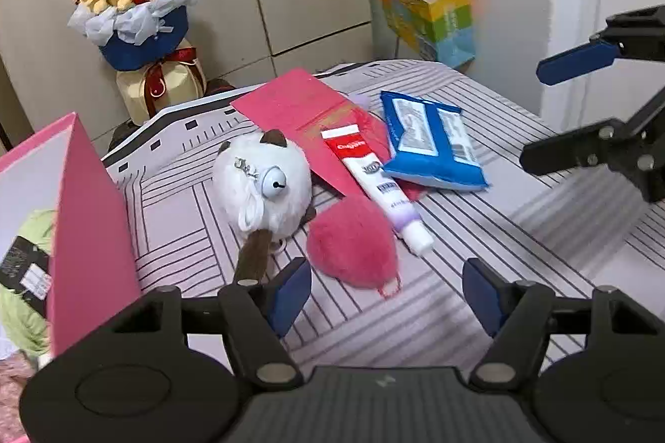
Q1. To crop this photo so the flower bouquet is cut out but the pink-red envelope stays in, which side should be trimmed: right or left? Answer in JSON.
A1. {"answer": "left"}

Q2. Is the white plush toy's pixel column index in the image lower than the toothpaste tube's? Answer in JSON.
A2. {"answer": "yes"}

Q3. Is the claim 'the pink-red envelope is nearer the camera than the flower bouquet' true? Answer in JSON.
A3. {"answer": "yes"}

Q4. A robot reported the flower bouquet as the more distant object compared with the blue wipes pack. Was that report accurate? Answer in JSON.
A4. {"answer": "yes"}

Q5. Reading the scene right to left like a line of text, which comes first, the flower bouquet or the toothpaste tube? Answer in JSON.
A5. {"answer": "the toothpaste tube"}

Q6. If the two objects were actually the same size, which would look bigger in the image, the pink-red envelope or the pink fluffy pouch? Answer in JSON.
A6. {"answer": "the pink fluffy pouch"}

